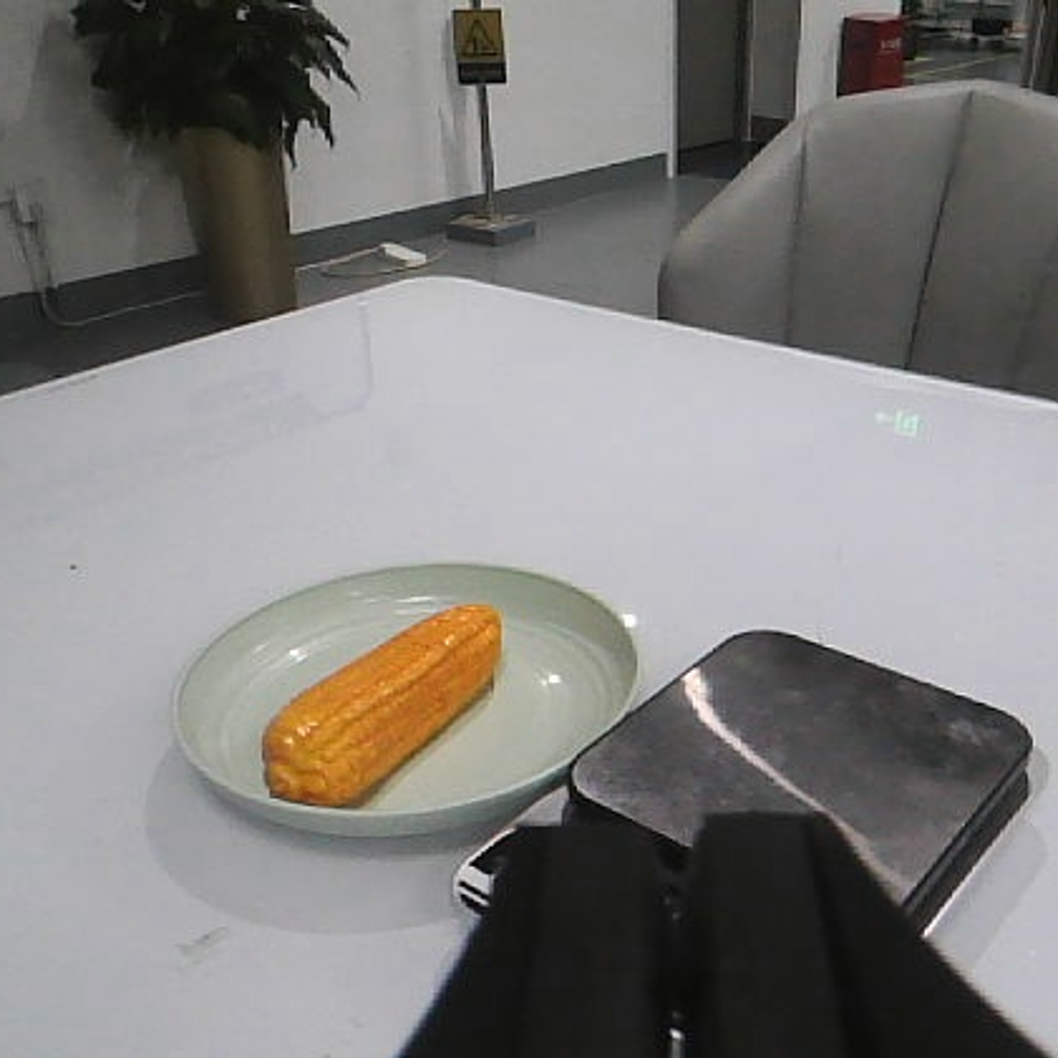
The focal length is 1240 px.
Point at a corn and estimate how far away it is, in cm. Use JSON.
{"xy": [358, 724], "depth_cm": 48.1}
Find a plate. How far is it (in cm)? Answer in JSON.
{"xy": [565, 673], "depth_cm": 56.9}
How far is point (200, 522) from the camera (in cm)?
73.3
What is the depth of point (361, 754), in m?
0.48
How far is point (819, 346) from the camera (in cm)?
127.2
